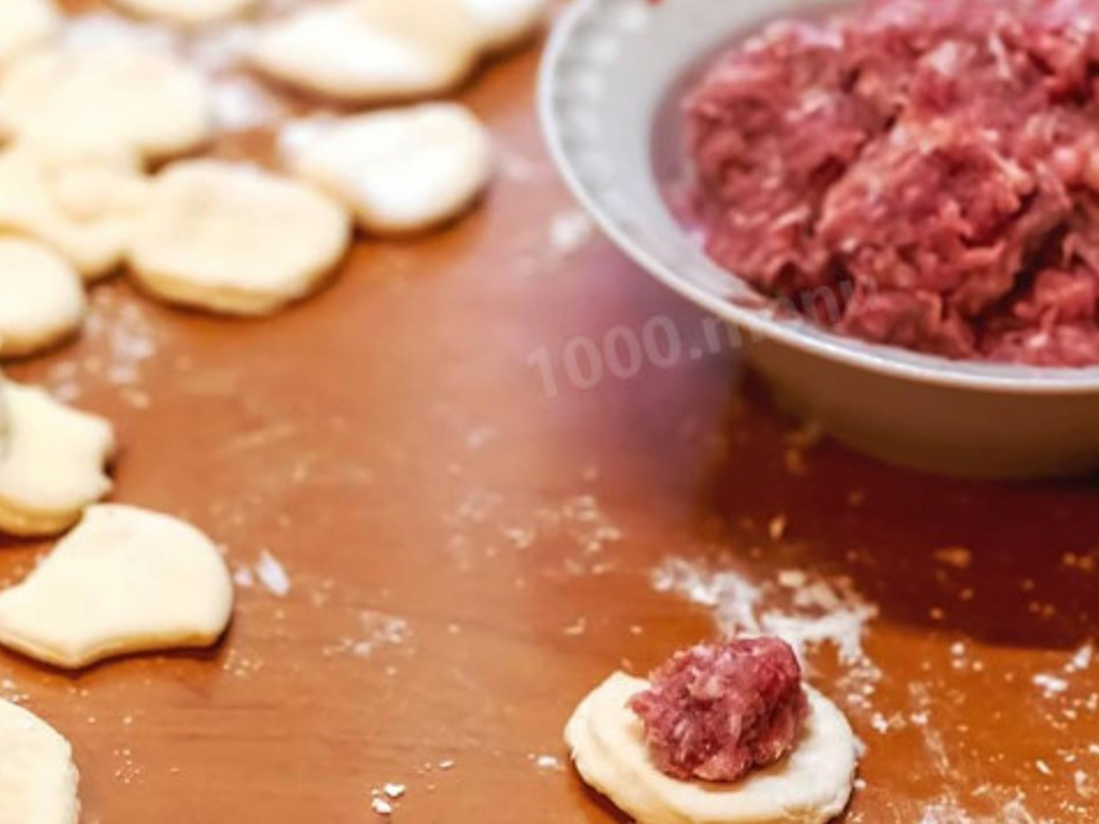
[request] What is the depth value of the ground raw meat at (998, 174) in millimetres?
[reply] Approximately 528 mm.
